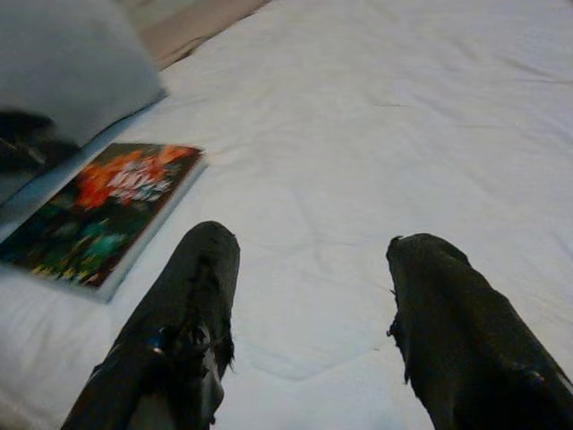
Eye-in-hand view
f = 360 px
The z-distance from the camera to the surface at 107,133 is 50.6 centimetres.
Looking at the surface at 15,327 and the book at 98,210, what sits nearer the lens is the surface at 15,327.
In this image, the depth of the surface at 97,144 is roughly 48.3 centimetres.
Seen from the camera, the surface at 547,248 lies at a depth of 30.6 centimetres.
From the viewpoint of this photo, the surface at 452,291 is 6.9 centimetres away.
